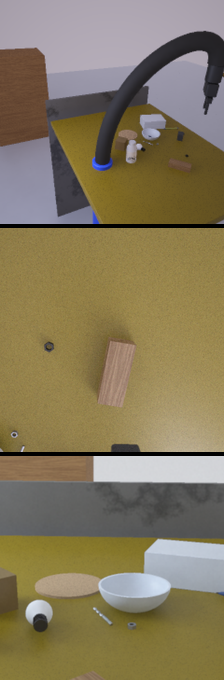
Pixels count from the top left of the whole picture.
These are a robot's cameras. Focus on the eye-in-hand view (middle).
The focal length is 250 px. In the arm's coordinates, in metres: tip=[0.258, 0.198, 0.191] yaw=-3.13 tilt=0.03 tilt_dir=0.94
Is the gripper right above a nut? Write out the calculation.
Nut: pixel (48, 349)
Where the gripper would land: (75, 328)
Error right in the image ≈ -0.039 m
Error up in the image ≈ -0.031 m
Image right, in the arm's axes = (cos(yaw), sin(yaw)) = (cos(-3.13), sin(-3.13)) = (-1.000, -0.012)
Image up, in the arm's axes = (-sin(yaw), cos(yaw)) = (0.012, -1.000)
Move = error right × image right + error up × image up = -0.039 × (-1.000, -0.012) + (-0.031) × (0.012, -1.000) = (0.039, 0.031) m
Goal = tip + move = (0.258, 0.198) + (0.039, 0.031) = (0.297, 0.229) m
Length of the move = √(0.039² + 0.031²) = 0.050 m
Lined up (within 0.02 m)? 0.050 ≥ 0.02, so no
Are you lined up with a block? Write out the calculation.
Block: pixel (116, 371)
Where the gripper would land: (75, 328)
Error right in the image ≈ 0.057 m
Error up in the image ≈ -0.055 m
Image right, in the arm's axes = (cos(yaw), sin(yaw)) = (cos(-3.13), sin(-3.13)) = (-1.000, -0.012)
Image up, in the arm's axes = (-sin(yaw), cos(yaw)) = (0.012, -1.000)
Move = error right × image right + error up × image up = 0.057 × (-1.000, -0.012) + (-0.055) × (0.012, -1.000) = (-0.058, 0.054) m
Goal = tip + move = (0.258, 0.198) + (-0.058, 0.054) = (0.200, 0.252) m
Length of the move = √((-0.058)² + 0.054²) = 0.079 m
Lined up (within 0.02 m)? 0.079 ≥ 0.02, so no
